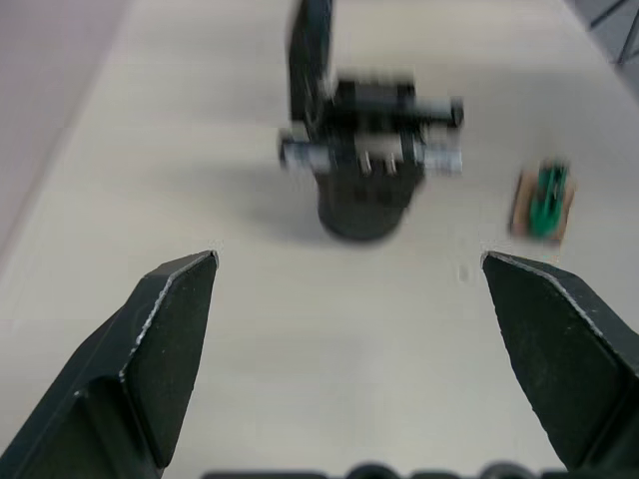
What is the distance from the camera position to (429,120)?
14.5 cm

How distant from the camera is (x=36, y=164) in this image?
0.229m

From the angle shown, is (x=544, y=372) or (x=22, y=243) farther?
(x=22, y=243)

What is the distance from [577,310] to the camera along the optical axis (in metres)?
0.068

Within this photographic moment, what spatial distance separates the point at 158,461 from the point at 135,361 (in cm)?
2.2

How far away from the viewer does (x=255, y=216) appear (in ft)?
0.678

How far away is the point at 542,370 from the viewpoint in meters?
0.078

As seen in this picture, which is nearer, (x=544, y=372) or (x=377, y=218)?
(x=544, y=372)

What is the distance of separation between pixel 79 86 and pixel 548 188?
0.971ft

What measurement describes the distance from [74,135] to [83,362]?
0.753 feet

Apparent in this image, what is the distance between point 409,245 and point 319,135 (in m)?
0.078

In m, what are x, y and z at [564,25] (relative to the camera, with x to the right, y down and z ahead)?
(0.187, -0.163, 0.299)

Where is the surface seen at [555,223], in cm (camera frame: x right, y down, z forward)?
(11.9, -0.8, 19.7)

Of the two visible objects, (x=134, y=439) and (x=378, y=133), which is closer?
(x=134, y=439)

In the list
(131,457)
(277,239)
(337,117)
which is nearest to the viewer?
(131,457)

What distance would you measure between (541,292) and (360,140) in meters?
0.091

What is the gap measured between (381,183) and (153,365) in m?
0.114

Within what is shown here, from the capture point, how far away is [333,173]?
155 mm

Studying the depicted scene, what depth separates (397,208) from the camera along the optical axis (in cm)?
17.6

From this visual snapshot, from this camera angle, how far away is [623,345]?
6.1 cm

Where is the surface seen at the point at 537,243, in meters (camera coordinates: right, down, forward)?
(0.110, 0.003, 0.197)

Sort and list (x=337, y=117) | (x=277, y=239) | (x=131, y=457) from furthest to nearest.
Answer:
(x=277, y=239) > (x=337, y=117) > (x=131, y=457)

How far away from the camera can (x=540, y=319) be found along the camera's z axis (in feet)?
0.256
